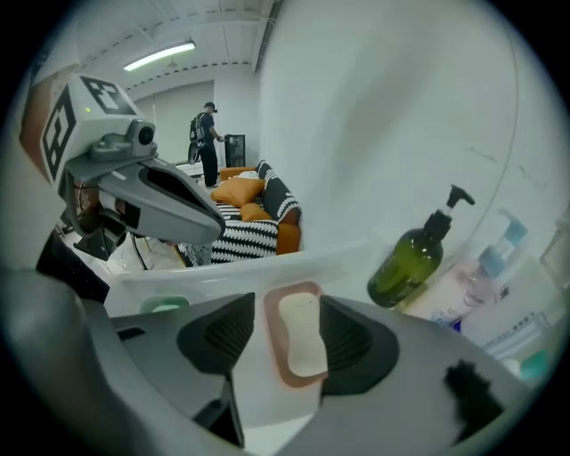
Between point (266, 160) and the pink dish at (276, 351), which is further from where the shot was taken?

point (266, 160)

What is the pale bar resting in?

A pink dish

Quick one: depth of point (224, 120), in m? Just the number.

2.416

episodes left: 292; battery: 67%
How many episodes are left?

There are 292 episodes left.

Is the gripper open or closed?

Open

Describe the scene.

A gripper is over a white surface or tub, with a pale bar in a pink dish between its fingers and several pump bottles to the right. Another gripper-like device with a black-and-white marker is at the left. In the background, a person in a cap stands near a sofa with orange cushions and black-and-white patterned covers.

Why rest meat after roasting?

Resting lets the juices settle, so less runs out when the meat is cut.

